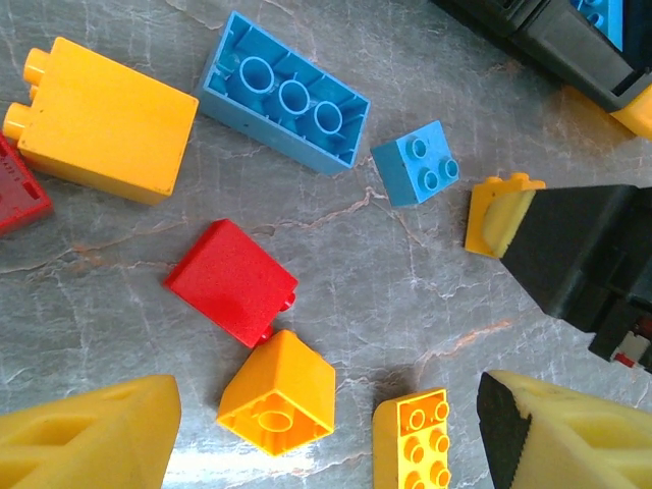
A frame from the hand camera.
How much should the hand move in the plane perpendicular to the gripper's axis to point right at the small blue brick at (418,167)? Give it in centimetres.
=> 4.3 cm right and 2.3 cm up, then it's aligned.
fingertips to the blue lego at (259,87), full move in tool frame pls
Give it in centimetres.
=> To get to the blue lego at (259,87): 2.6 cm left, 6.0 cm up and 9.2 cm forward.
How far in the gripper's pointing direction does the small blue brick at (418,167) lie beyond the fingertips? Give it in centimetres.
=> Close to 11.7 cm.
